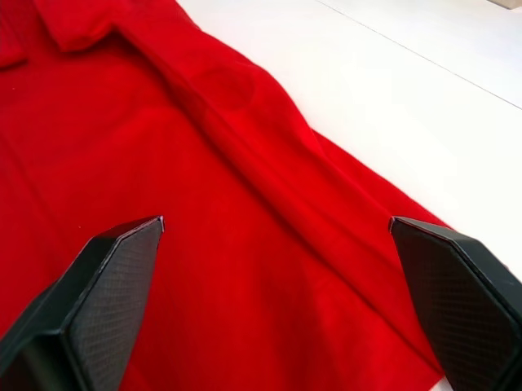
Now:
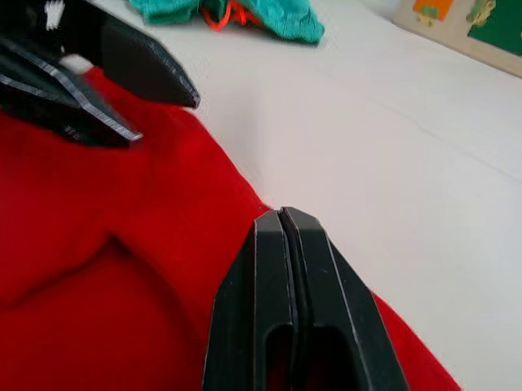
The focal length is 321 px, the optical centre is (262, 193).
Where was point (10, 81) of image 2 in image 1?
out of view
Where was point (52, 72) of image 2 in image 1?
out of view
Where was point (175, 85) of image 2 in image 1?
out of view
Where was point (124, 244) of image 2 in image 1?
[124, 41]
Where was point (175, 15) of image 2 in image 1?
out of view
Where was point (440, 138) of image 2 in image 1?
[342, 12]
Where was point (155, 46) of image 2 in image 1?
out of view
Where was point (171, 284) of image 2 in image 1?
[148, 53]
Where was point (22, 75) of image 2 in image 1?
out of view
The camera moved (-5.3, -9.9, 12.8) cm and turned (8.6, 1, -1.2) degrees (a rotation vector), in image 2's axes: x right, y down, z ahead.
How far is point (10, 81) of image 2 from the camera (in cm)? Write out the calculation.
Match in image 1: out of view, so can't triangulate
Estimated depth ≈ 10.7 cm
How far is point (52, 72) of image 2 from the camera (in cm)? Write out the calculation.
Match in image 1: out of view, so can't triangulate
Estimated depth ≈ 10.9 cm
